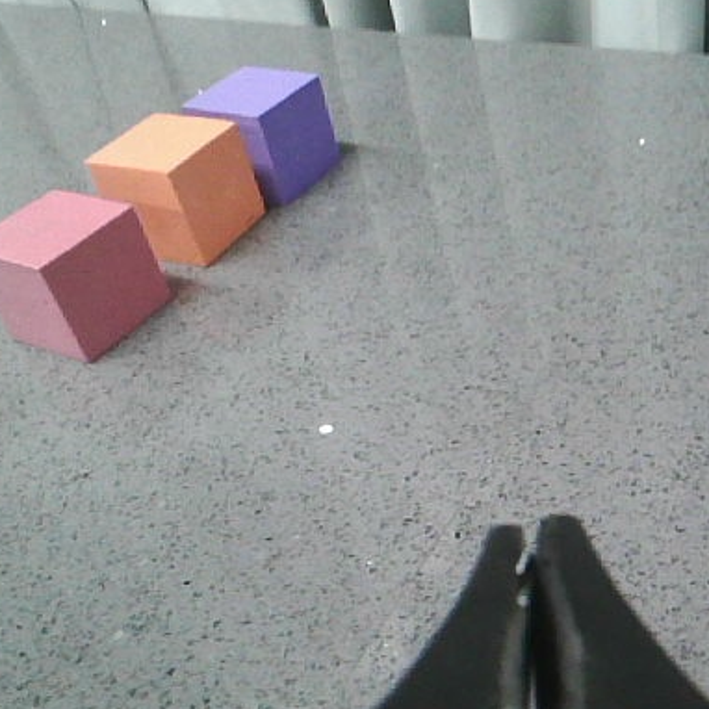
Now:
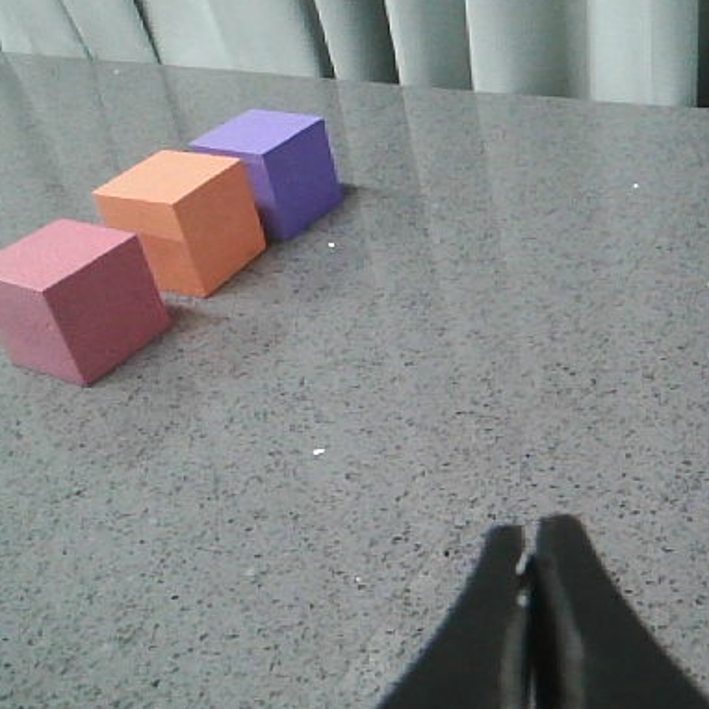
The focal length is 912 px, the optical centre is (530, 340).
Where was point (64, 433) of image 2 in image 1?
[68, 412]
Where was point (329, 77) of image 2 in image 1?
[323, 24]
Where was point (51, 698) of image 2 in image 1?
[67, 688]
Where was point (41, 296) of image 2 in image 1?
[38, 273]
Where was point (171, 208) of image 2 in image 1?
[167, 177]
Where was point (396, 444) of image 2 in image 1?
[404, 421]
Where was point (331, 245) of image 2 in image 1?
[331, 210]
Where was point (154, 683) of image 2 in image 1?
[170, 672]
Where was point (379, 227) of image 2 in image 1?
[380, 189]
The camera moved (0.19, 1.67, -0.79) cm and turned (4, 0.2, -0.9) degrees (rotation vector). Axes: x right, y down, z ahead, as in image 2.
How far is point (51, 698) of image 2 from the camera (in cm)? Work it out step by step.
In image 1: (67, 688)
Lens distortion: small
Without the rotation = (67, 688) rotated by (-4, -0.2, 0.9) degrees = (43, 756)
Parallax in y = 756 - 698 = 58 px
Pixels from centre = 756 - 340 = 416 px
Depth = (focal length × move down - pixels from centre × move ahead) / parallax = (912 × 1.67 - 416 × (-0.79)) / 58 = (1523.04 - (-328.64)) / 58 = 1851.68 / 58 = 31.9 cm
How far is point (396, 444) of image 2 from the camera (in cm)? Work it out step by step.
In image 1: (404, 421)
Lens distortion: small
Without the rotation = (404, 421) rotated by (-4, -0.2, 0.9) degrees = (398, 484)
Parallax in y = 484 - 444 = 40 px
Pixels from centre = 484 - 340 = 144 px
Depth = (focal length × move down - pixels from centre × move ahead) / parallax = (912 × 1.67 - 144 × (-0.79)) / 40 = (1523.04 - (-113.76)) / 40 = 1636.8 / 40 = 40.9 cm
